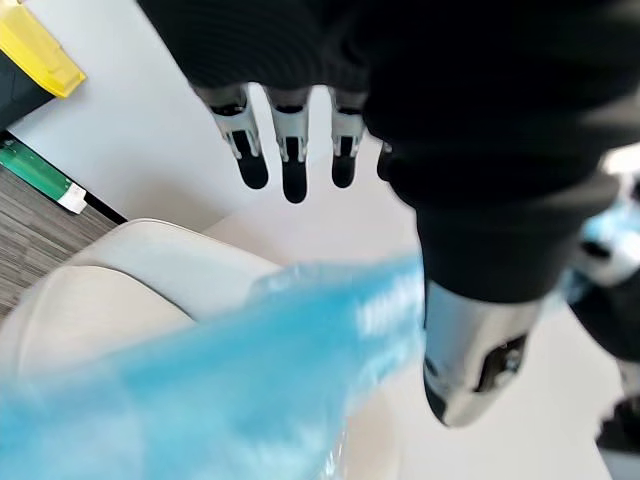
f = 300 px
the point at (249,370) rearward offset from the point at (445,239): 0.084 metres.
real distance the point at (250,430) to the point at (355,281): 0.084 metres.
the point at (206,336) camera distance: 0.137 metres.
